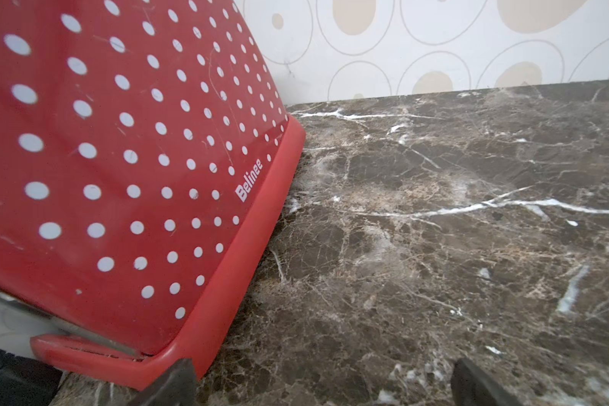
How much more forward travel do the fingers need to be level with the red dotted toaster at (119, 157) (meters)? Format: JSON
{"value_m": 0.062}
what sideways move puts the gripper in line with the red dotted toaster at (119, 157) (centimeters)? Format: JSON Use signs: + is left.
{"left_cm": 9.8}
